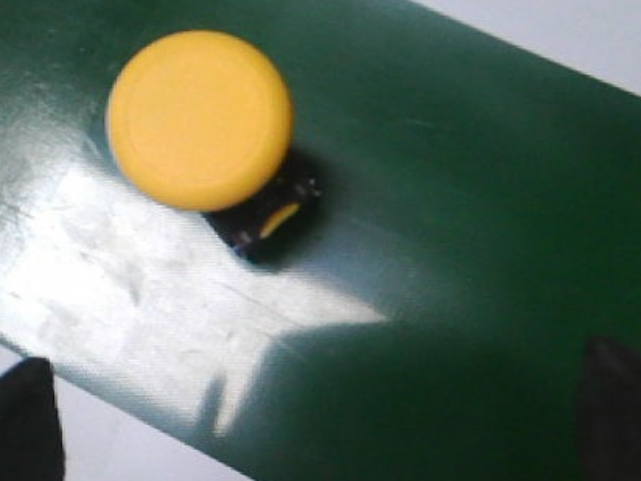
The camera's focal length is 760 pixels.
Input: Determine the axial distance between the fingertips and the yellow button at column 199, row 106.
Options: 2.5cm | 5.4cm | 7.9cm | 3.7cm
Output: 5.4cm
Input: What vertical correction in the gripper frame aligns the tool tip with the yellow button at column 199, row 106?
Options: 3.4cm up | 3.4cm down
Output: 3.4cm up
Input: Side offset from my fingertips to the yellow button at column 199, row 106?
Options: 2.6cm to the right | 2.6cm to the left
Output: 2.6cm to the left
